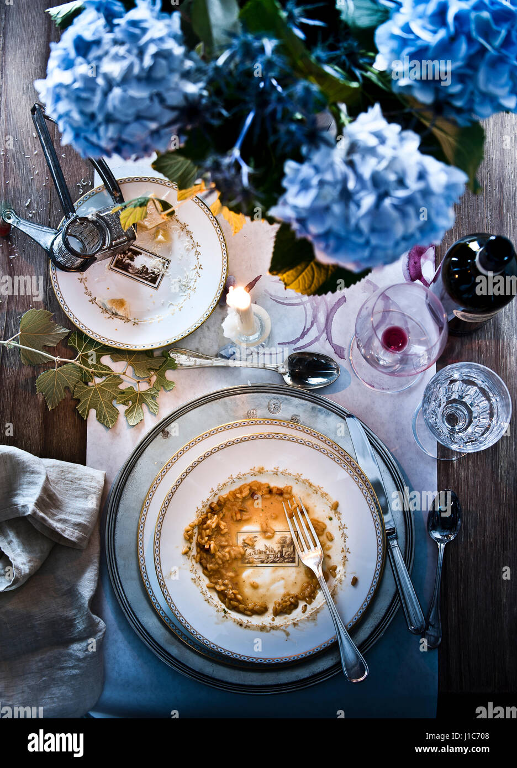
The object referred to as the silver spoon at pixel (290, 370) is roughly 179 mm long.
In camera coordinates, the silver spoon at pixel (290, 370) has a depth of 723 mm.
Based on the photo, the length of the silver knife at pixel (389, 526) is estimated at 237 mm.
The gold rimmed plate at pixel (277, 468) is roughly 254 mm across.
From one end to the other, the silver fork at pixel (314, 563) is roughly 196 mm.
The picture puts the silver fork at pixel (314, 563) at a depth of 707 mm.
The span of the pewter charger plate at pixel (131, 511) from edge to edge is 321 mm.
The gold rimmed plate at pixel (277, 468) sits 720 mm from the camera.
